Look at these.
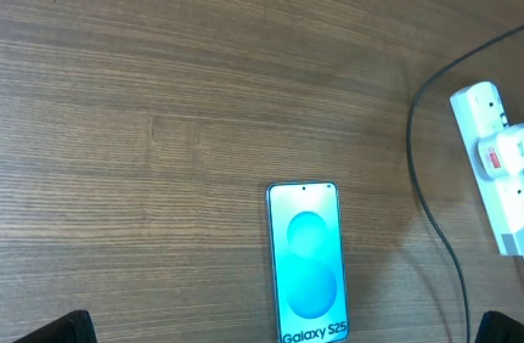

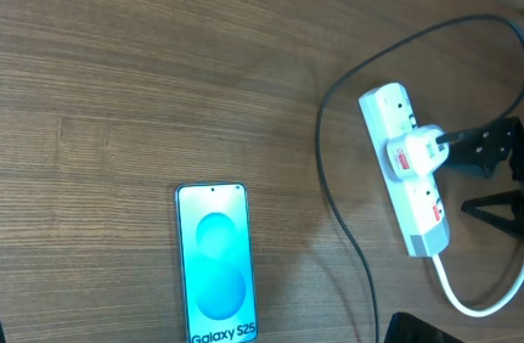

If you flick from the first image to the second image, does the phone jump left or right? left
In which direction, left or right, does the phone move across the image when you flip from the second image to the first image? right
